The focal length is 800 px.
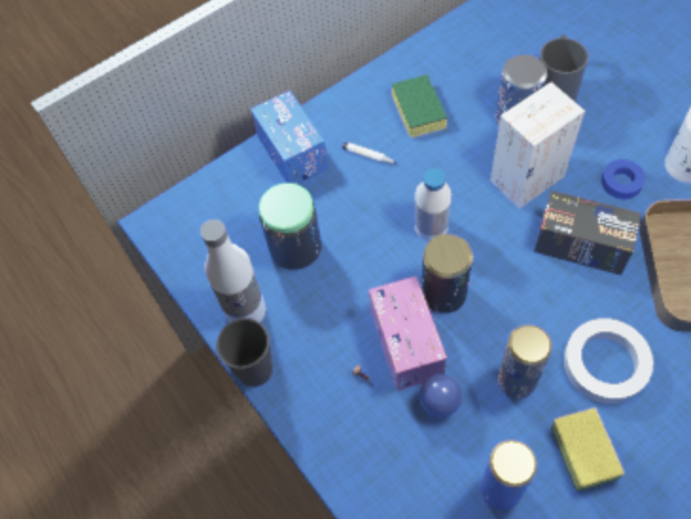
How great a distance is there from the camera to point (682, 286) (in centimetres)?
114.4

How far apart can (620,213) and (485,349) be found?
10.66 inches

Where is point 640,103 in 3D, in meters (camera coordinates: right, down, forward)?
(0.484, -0.256, 1.306)

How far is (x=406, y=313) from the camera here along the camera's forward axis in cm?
107.6

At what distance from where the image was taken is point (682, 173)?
1.22m

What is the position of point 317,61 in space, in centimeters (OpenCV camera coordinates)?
(-5.1, -35.0, 141.0)

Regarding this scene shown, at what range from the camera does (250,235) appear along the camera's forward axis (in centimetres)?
123.3

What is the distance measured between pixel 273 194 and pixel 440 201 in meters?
0.23

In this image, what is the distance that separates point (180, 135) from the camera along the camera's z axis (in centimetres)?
132.2

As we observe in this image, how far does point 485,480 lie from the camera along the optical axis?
38.17 inches

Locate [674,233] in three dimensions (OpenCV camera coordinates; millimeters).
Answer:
(488, -38, 1185)

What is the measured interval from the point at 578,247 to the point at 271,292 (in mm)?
447

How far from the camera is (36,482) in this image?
1.78m

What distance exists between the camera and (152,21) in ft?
7.97

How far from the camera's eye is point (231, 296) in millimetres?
1064
